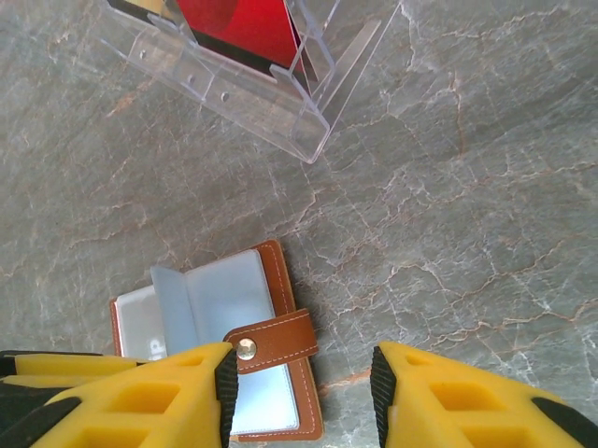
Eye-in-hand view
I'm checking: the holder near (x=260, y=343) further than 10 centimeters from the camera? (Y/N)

Y

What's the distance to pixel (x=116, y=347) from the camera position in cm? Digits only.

26.0

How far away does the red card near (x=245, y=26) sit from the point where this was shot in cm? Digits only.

16.6

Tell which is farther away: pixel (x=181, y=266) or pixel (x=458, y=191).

pixel (x=181, y=266)

